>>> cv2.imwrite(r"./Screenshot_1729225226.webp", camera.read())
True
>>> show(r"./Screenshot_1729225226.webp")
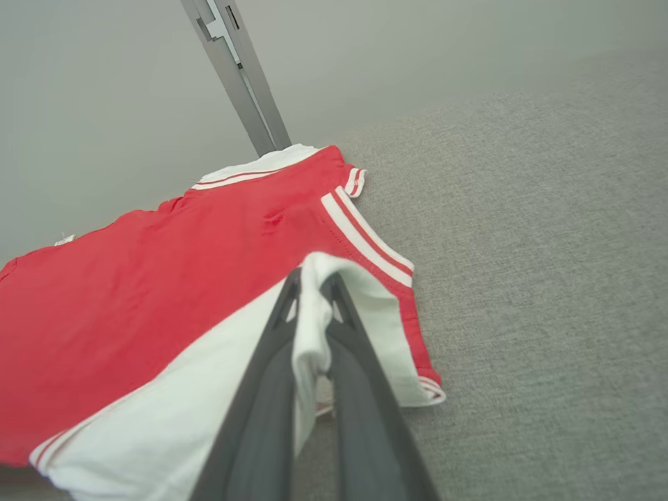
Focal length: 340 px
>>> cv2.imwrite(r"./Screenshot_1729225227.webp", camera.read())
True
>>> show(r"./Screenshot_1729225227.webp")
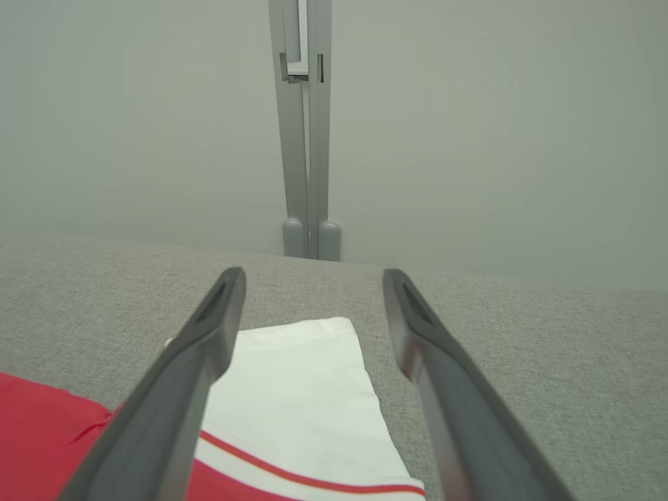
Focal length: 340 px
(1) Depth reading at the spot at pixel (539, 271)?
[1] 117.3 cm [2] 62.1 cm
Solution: [2]
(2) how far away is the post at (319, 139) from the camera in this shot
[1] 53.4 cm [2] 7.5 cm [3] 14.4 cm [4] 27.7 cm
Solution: [1]
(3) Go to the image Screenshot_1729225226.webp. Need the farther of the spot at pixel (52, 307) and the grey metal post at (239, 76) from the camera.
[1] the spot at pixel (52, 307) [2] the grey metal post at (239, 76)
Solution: [2]
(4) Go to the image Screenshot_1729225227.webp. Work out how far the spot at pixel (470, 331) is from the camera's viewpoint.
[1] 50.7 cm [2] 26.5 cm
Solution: [2]
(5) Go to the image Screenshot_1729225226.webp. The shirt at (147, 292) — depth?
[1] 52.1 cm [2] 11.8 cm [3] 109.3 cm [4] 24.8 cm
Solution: [4]
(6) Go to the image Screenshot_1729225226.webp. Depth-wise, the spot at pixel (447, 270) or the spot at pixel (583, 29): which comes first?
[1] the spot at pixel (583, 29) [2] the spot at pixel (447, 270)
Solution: [2]
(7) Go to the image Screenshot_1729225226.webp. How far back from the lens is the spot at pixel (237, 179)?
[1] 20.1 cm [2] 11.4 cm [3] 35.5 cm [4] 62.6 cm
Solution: [3]
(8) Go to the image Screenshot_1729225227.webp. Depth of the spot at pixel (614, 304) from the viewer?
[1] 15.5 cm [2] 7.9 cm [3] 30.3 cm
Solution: [3]
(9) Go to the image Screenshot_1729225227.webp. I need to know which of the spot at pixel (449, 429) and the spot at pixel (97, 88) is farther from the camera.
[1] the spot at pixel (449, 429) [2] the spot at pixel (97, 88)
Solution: [2]
